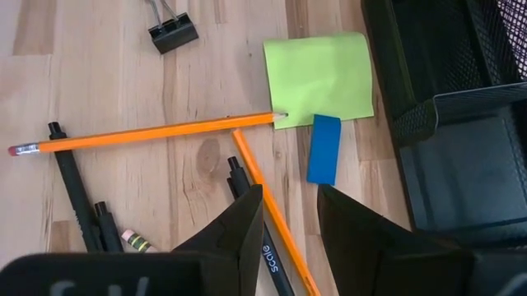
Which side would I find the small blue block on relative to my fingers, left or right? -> right
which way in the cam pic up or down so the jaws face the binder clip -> up
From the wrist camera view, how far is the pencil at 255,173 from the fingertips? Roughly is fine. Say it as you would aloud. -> eight centimetres
